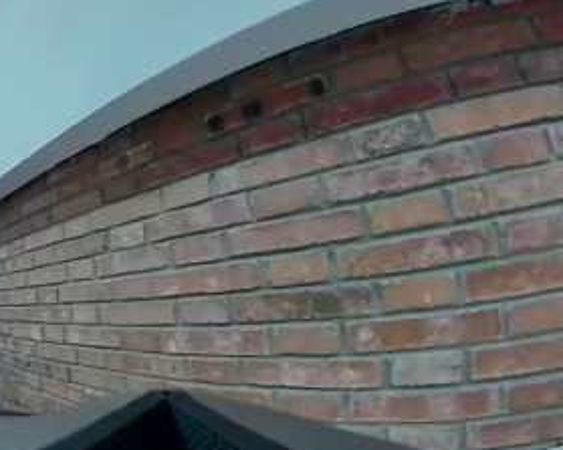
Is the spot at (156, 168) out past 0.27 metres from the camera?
Yep
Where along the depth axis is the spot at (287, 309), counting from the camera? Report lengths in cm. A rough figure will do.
The camera is 50 centimetres from the spot at (287, 309).
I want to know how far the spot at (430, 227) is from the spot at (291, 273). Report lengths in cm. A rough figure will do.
My estimate is 22 centimetres.
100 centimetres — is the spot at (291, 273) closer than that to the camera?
Yep
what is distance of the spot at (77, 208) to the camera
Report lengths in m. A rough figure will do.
Maybe 0.65 metres.
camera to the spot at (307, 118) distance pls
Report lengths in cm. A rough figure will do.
Looks like 51 centimetres.
